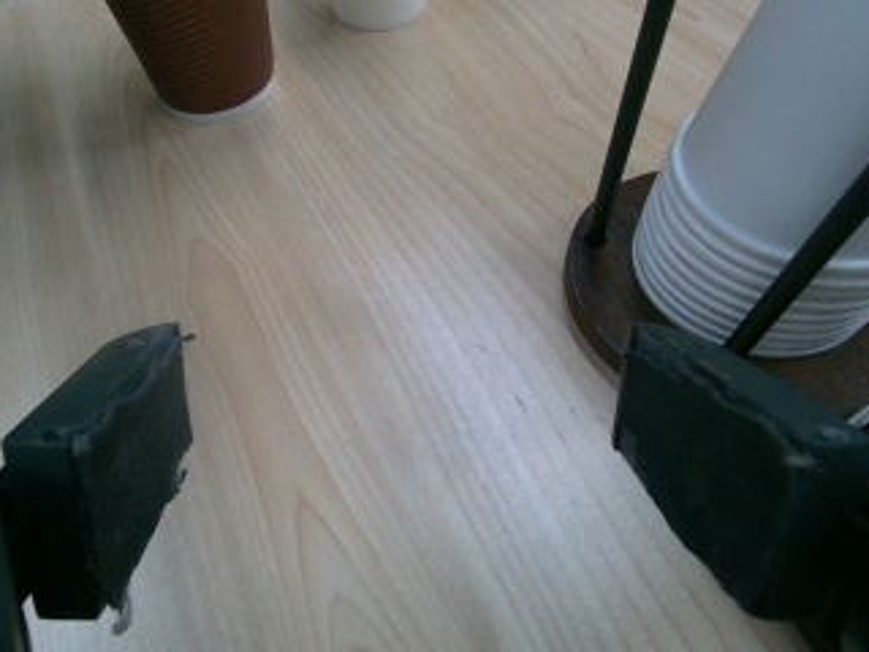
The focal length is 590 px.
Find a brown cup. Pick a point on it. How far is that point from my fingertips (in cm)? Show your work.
Where the fingertips would meet: pixel (401, 360), depth ~ 11.2 cm
Brown cup: pixel (202, 39), depth ~ 26.6 cm
Ahead = object depth - fingertip depth = 26.6 - 11.2 = 15.4 cm
Right of the fingertips ~ -7.8 cm
Down from the fingertips ~ -13.6 cm
Distance = sqrt(ahead**2 + right**2 + down**2) = sqrt(15.4**2 + (-7.8)**2 + (-13.6)**2) = 22.0 cm
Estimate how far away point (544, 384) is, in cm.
20.3
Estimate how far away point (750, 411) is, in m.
0.069
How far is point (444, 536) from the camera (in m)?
0.179
